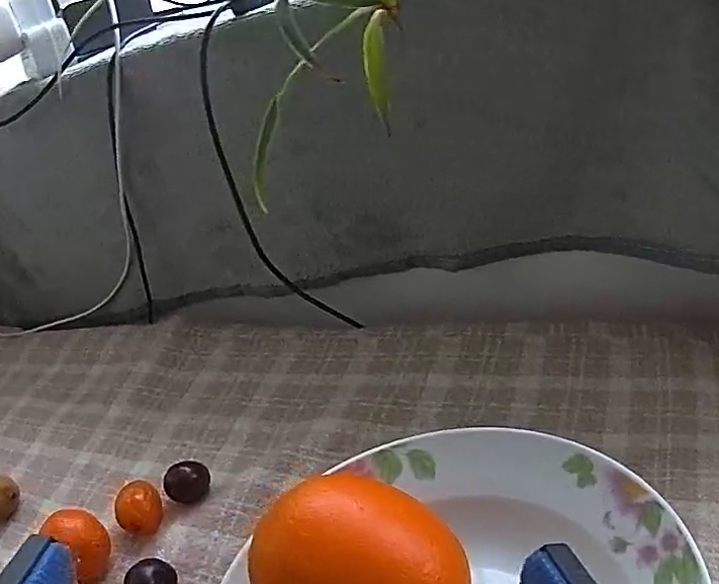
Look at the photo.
What's the depth to the point at (699, 188) (inches)? Return JSON. -> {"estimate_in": 10.6}
What's the depth to the point at (708, 13) (inches)? Return JSON. -> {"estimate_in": 9.2}
What's the depth to the point at (528, 7) (inches)? Return JSON. -> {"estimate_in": 10.6}
